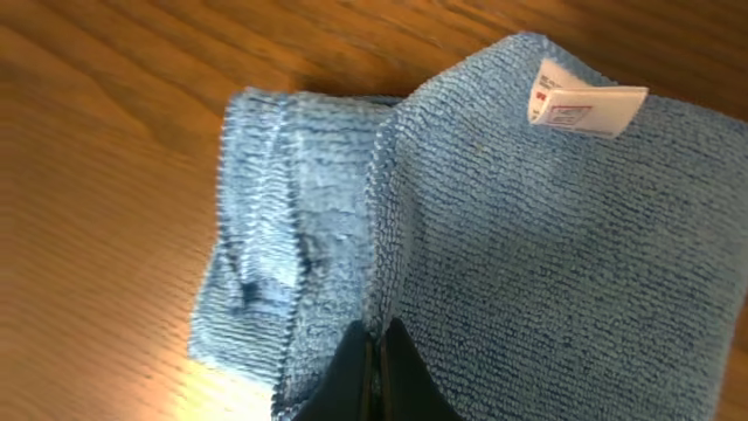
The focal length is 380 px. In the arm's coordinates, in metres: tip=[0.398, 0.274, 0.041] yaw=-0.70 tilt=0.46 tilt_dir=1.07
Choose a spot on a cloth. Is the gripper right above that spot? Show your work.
Cloth: at (503, 234)
Where the gripper would land: (384, 303)
Gap right in the image ≈ 0.041 m
Gap up in the image ≈ 0.028 m
Image right, in the arm's axes = (cos(yaw), sin(yaw)) = (cos(-0.70), sin(-0.70)) = (0.765, -0.644)
Image up, in the arm's axes = (-sin(yaw), cos(yaw)) = (0.644, 0.765)
Move = gap right × image right + gap up × image up = 0.041 × (0.765, -0.644) + 0.028 × (0.644, 0.765) = (0.049, -0.005) m
Goal = tip + move = (0.398, 0.274) + (0.049, -0.005) = (0.447, 0.269) m
Distance to move = √(0.049² + (-0.005)²) = 0.049 m
Lined up (within 0.02 m)? 0.049 ≥ 0.02, so no
